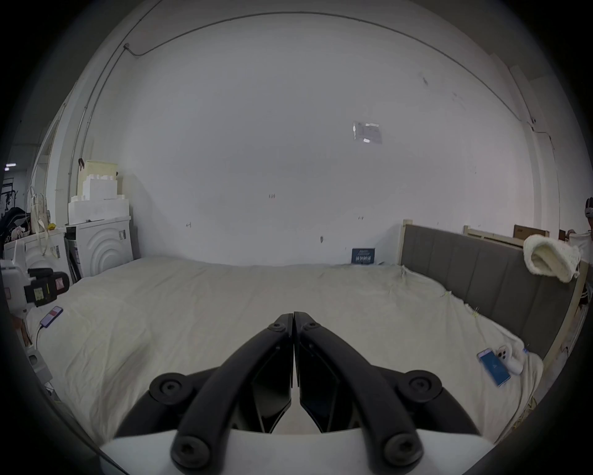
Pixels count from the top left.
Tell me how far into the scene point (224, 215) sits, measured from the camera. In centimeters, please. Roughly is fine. 116 centimeters
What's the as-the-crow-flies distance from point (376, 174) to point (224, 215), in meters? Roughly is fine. 1.11 meters
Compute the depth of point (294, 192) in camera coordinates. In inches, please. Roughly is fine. 45 inches
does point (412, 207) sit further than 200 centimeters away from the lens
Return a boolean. false
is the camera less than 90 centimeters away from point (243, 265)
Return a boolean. false
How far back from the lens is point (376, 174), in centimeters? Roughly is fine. 112 centimeters
